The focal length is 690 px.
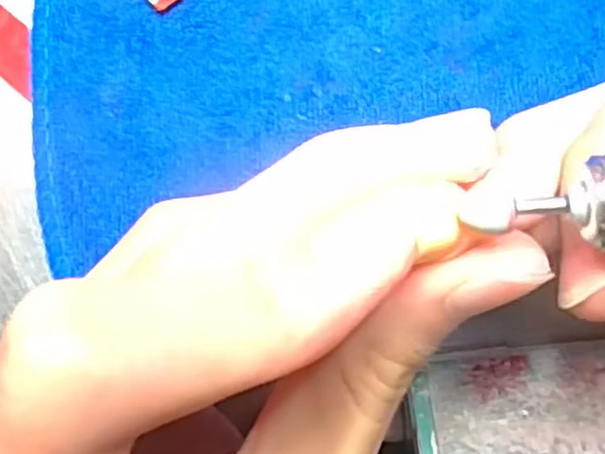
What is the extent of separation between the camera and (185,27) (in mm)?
168

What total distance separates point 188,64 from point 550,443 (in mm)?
120

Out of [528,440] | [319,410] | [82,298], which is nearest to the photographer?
[82,298]

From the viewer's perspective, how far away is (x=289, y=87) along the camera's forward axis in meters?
0.166

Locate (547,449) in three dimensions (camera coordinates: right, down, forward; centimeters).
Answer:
(5.3, 4.8, 15.0)

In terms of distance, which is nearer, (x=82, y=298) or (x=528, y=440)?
(x=82, y=298)

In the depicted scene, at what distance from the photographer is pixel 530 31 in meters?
0.165

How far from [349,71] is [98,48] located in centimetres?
6.2

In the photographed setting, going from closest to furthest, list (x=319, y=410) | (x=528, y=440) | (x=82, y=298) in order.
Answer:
(x=82, y=298) < (x=319, y=410) < (x=528, y=440)

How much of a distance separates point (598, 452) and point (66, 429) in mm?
119

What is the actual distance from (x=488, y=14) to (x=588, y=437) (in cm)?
10.0

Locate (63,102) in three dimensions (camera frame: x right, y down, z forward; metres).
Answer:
(-0.058, -0.030, 0.167)

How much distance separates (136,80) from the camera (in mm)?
167

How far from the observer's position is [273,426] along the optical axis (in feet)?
0.362

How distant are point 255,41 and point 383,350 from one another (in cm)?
9.4

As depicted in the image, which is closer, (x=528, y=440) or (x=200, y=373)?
(x=200, y=373)

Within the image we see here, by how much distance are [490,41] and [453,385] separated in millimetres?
82

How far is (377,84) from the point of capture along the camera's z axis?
0.543ft

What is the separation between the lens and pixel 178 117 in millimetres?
167

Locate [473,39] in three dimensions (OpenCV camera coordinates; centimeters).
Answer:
(4.2, -4.6, 16.5)

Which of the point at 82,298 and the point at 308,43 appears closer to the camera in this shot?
the point at 82,298

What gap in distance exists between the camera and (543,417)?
0.504ft

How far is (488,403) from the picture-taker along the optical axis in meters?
0.154
